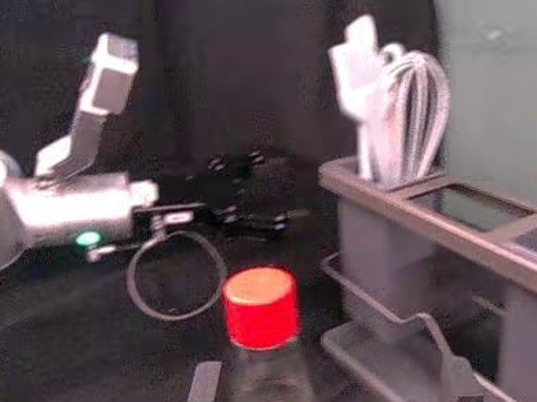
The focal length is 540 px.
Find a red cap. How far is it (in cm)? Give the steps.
Position in the image: (260, 306)
Edge pixels: (257, 269), (264, 349)
Size in the image = sqrt((264 - 257)^2 + (349 - 269)^2) = 80 px
True size ≈ 3.3 cm
Depth = focal length * true size / size in the image = 540 * 3.3 / 80 = 22.3 cm
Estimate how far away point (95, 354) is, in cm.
45.6
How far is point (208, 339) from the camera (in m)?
0.47
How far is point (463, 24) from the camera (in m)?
0.94
